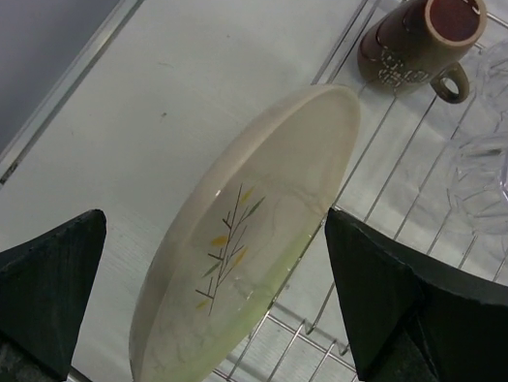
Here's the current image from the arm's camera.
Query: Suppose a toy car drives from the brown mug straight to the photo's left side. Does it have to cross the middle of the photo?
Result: yes
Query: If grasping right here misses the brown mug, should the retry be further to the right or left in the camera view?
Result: right
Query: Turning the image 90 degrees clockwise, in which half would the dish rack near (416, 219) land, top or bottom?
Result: bottom
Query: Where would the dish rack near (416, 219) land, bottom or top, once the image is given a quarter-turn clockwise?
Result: bottom
